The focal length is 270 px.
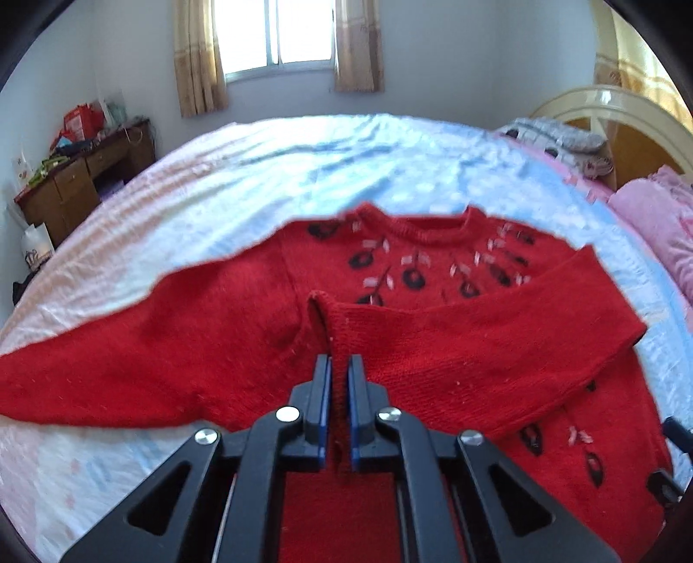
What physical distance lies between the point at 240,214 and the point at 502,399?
0.316 m

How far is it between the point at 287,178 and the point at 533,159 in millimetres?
755

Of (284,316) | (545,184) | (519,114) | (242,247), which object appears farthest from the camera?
(519,114)

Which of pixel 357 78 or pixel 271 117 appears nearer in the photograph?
pixel 357 78

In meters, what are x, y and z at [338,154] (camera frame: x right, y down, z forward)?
(-0.001, -0.266, 0.453)

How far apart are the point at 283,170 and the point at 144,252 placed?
0.840ft

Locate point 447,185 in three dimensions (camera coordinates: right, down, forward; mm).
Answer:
(164, -165, 351)

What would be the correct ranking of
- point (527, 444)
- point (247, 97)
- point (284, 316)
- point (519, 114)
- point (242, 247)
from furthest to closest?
point (247, 97) > point (519, 114) > point (242, 247) > point (284, 316) > point (527, 444)

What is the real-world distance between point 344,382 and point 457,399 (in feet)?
0.207

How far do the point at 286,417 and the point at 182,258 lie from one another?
0.774ft

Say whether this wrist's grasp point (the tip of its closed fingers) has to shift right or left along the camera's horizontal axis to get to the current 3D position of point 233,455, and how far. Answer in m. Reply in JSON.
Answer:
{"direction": "left", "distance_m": 0.030}

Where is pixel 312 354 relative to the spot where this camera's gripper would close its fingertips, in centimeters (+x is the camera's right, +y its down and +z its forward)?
(-1.5, -0.1, 1.8)

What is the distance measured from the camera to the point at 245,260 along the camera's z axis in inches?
8.71

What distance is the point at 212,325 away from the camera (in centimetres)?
17.3

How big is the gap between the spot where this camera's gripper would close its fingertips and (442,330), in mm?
69

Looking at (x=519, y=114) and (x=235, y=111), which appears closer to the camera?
(x=519, y=114)

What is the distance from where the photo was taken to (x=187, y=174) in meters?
0.430

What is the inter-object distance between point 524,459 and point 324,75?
195.5 centimetres

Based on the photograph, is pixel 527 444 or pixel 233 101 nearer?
pixel 527 444

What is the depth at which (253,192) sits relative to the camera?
341mm

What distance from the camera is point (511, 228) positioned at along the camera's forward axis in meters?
0.252

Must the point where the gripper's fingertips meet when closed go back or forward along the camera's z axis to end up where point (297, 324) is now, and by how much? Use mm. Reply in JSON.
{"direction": "forward", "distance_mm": 36}

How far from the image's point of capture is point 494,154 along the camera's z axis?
0.537m

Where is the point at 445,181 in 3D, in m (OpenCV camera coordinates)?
(0.166, -0.177, 0.362)

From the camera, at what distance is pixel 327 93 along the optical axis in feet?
4.547

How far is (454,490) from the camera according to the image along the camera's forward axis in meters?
0.052

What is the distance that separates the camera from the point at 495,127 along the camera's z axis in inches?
54.86
